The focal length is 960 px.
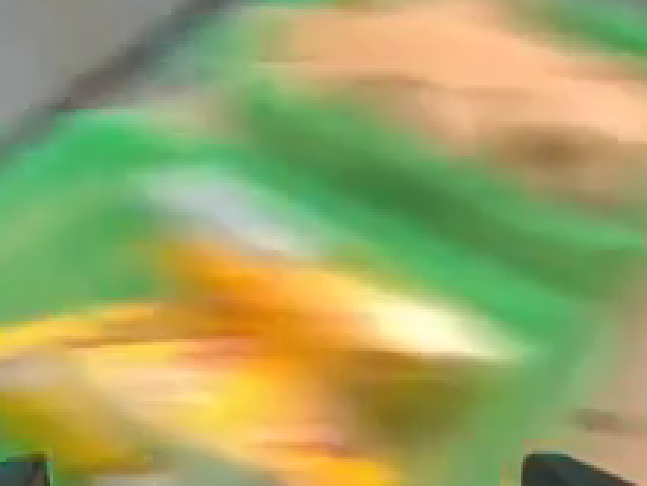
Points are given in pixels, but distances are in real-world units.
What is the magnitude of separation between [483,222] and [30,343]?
0.409 feet

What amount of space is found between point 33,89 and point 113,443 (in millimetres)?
1994

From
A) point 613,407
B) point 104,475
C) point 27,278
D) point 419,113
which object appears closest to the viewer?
point 104,475

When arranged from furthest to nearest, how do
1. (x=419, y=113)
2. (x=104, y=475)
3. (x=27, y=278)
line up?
(x=419, y=113), (x=27, y=278), (x=104, y=475)

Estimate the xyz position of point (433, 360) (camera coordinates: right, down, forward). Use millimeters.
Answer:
(24, 27, 222)

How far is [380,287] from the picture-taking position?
0.23m

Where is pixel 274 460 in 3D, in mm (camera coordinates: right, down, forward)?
(-11, 45, 196)

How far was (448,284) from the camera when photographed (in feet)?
0.77

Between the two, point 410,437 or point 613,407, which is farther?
point 613,407

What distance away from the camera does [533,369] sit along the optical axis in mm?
223

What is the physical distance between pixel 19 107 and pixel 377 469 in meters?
1.96

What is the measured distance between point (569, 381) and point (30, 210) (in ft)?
0.48

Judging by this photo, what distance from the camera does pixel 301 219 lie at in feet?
0.81

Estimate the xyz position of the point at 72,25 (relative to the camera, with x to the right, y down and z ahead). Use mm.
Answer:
(-611, -523, 2277)

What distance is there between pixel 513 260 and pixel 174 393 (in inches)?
4.11

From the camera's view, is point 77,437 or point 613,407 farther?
point 613,407

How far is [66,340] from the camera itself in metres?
0.21

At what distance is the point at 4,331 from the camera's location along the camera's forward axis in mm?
217

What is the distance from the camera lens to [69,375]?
0.20 m

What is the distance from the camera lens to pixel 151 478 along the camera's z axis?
0.628 ft

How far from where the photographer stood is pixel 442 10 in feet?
1.06

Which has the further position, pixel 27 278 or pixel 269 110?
pixel 269 110

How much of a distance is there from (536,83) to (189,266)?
4.75 inches
